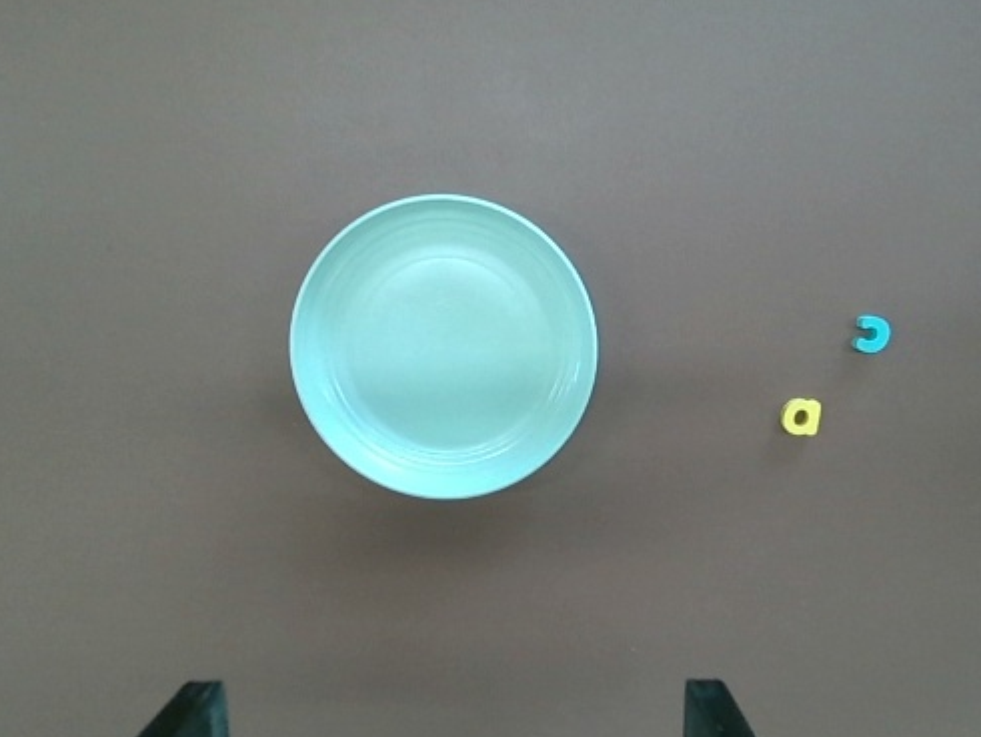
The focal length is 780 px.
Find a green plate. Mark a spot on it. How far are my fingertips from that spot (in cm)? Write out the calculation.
Where the fingertips would meet: at (458, 696), depth: about 16.4 cm
Green plate: at (445, 343), depth: about 51.6 cm
Ahead = object depth - fingertip depth = 51.6 - 16.4 = 35.2 cm
Right of the fingertips: about -3.0 cm
Down from the fingertips: about -10.2 cm
Straight-line distance = sqrt(ahead^2 + right^2 + down^2) = sqrt(35.2^2 + (-3.0)^2 + (-10.2)^2) = 36.8 cm
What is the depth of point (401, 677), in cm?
57.5
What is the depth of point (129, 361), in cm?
52.0
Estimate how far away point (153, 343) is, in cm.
51.8
